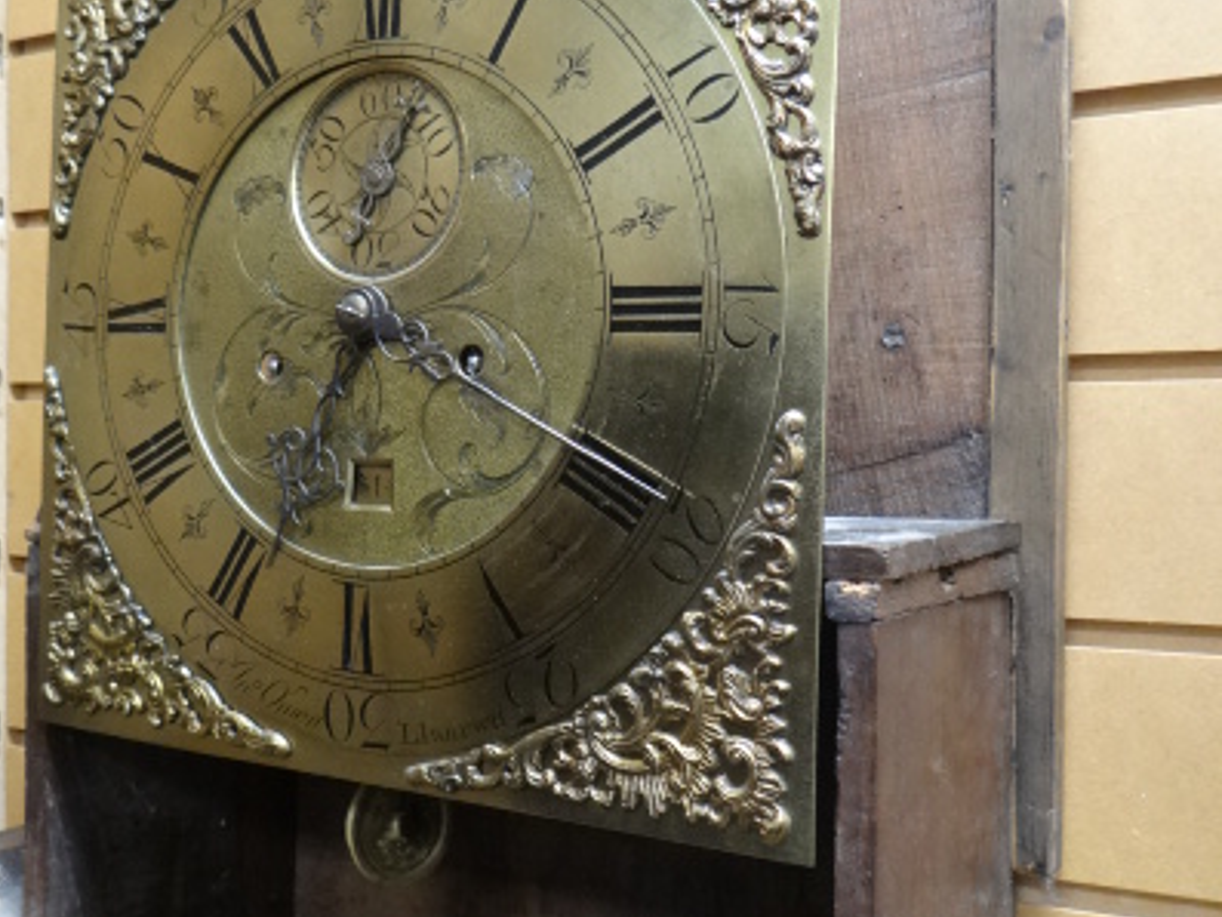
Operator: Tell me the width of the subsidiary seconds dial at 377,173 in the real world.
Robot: A grasp on the subsidiary seconds dial at 377,173 requires a jaw opening of about 6.6 cm.
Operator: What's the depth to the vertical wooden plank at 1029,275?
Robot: Along the camera's viewing axis, the vertical wooden plank at 1029,275 is 73.1 cm out.
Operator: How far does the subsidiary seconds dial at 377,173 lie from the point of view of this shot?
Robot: By my estimate, the subsidiary seconds dial at 377,173 is 71.8 cm from the camera.
